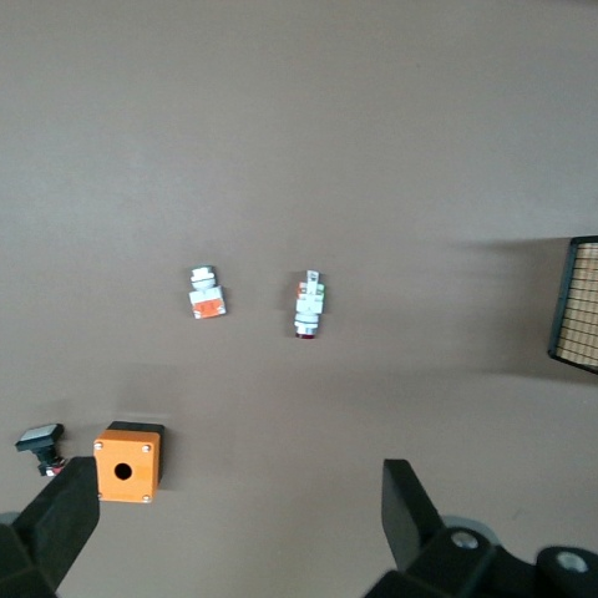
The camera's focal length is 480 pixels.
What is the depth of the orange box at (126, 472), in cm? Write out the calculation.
Actual size ~ 9.5 cm
Opposite edges: (125, 501), (130, 423)
Size in the image = sqrt((130 - 125)**2 + (501 - 423)**2) = 78 px
Distance from the camera = focal length * actual size / size in the image = 480 * 9.5 / 78 = 58.5 cm
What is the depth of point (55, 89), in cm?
58.6
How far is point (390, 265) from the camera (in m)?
0.614
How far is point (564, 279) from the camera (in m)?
0.613
